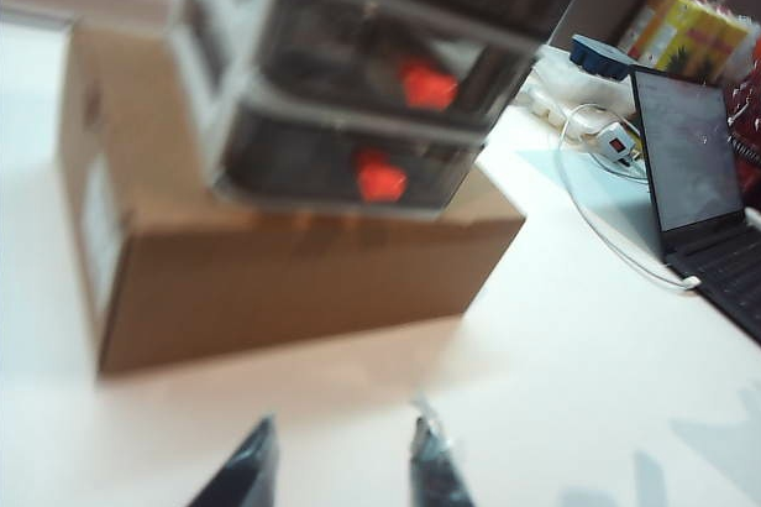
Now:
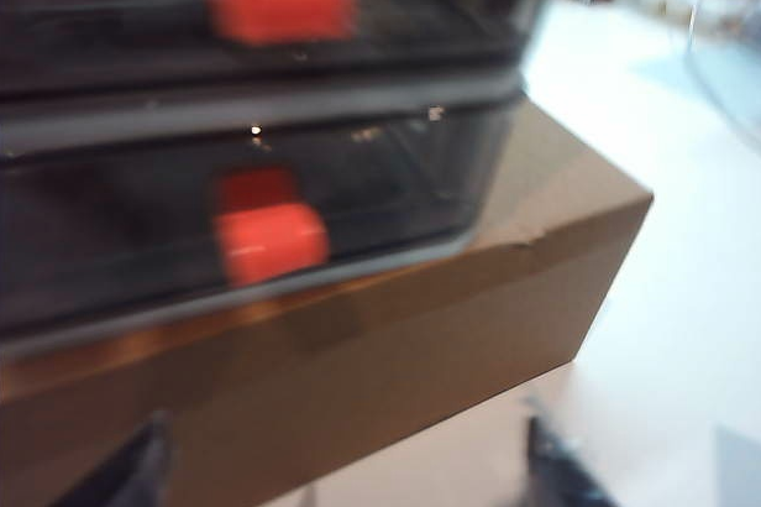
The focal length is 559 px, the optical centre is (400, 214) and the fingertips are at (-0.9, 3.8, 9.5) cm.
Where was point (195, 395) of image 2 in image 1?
[312, 257]
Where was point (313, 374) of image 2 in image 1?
[355, 266]
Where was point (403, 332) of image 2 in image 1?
[399, 256]
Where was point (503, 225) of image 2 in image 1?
[455, 213]
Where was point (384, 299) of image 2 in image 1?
[399, 234]
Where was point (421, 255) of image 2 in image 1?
[421, 216]
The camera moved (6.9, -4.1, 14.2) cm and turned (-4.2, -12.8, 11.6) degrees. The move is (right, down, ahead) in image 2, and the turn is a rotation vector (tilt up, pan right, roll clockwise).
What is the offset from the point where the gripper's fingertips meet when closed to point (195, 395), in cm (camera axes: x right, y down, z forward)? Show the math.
Same point in image 1: (312, 257)
Lens distortion: small
With the camera's turn undone = (312, 257) rotated by (4.2, 12.8, -11.6) degrees = (443, 220)
Shift in x = 443 - 195 = 248 px
Pixels from centre = 443 - 400 = 43 px
Depth = (focal length × move right - pixels from centre × move ahead) / shift = (559 × 6.9 - 43 × 14.2) / 248 = (3857.1 - 610.6) / 248 = 3246.5 / 248 = 13.1 cm
Right of the camera = (x - centre x) × depth / focal length = (195 - 400) × 13.1 / 559 = -4.8 cm
Down from the camera = (y - centre y) × depth / focal length = (395 - 214) × 13.1 / 559 = 4.2 cm
Offset = (right, down, depth) - fingertips = (-4.8, 4.2, 13.1) - (-0.9, 3.8, 9.5) = (-3.9, 0.4, 3.6) cm
If I closed now, would that point be between the fingertips? no
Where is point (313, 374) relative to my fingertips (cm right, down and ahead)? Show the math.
Same point in image 1: (355, 266)
Lens distortion: small
With the camera's turn undone = (355, 266) rotated by (4.2, 12.8, -11.6) degrees = (487, 221)
Shift in x = 487 - 313 = 174 px
Pixels from centre = 487 - 400 = 87 px
Depth = (focal length × move right - pixels from centre × move ahead) / shift = (559 × 6.9 - 87 × 14.2) / 174 = (3857.1 - 1235.4) / 174 = 2621.7 / 174 = 15.1 cm
Right of the camera = (x - centre x) × depth / focal length = (313 - 400) × 15.1 / 559 = -2.4 cm
Down from the camera = (y - centre y) × depth / focal length = (374 - 214) × 15.1 / 559 = 4.3 cm
Offset = (right, down, depth) - fingertips = (-2.4, 4.3, 15.1) - (-0.9, 3.8, 9.5) = (-1.5, 0.5, 5.6) cm
If I closed now, would that point be between the fingertips? no
